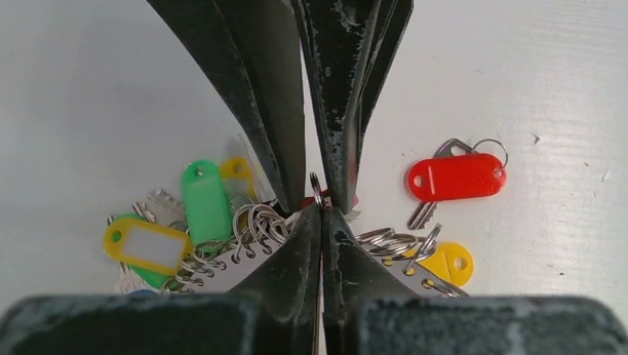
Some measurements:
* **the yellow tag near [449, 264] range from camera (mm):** 214
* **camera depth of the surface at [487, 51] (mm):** 239
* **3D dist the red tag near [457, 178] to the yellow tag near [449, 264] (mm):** 43
